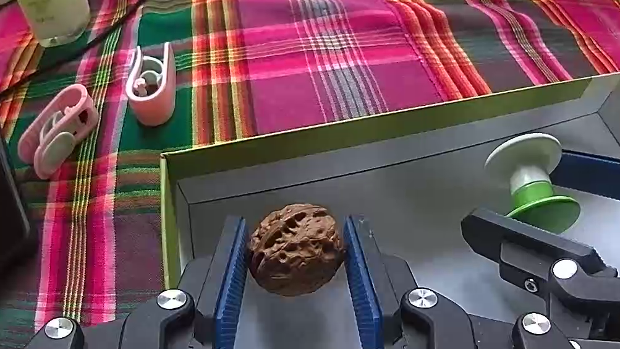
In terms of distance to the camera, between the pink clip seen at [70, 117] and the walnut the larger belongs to the pink clip.
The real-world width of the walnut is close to three centimetres.
